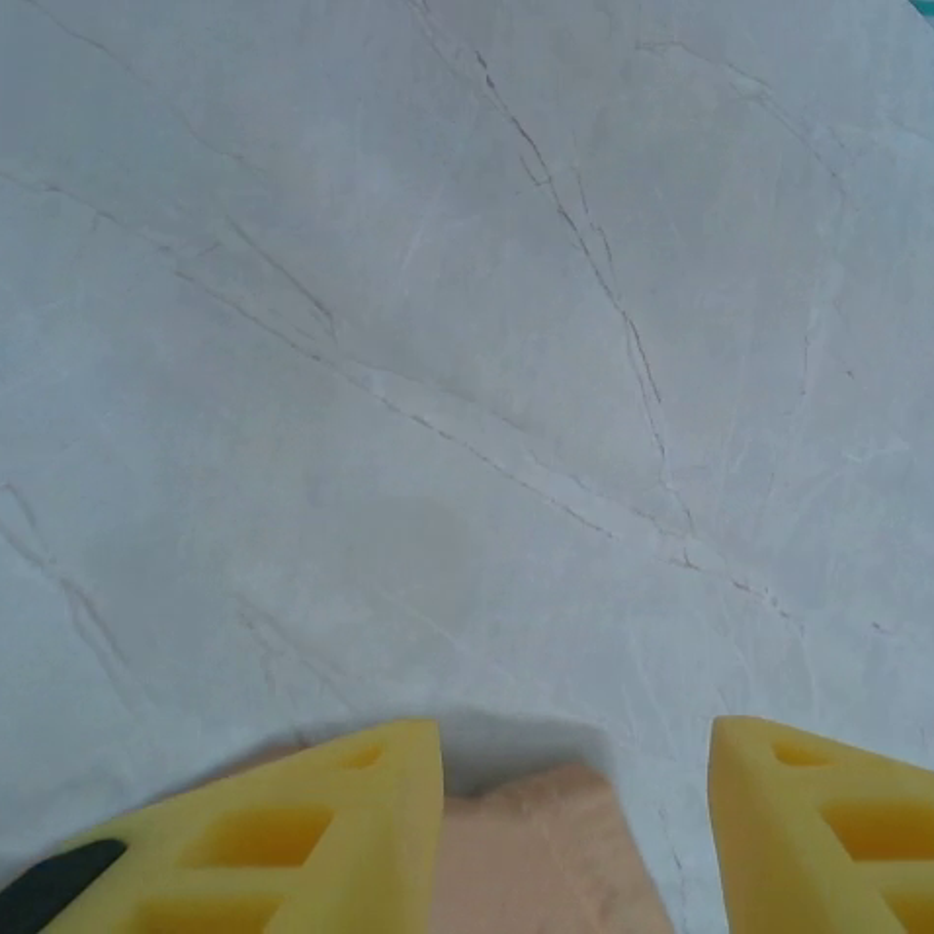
Q: What translation, sideways and vertical only, points the jaws at the tan cloth at (538, 856)? Reply in plain English.
A: Go 0.007 m to the left and 0.070 m down.
Q: How far must I push the gripper forward so the fingertips line up with the tan cloth at (538, 856)? Reply in plain English.
A: Around 0.039 m forward.
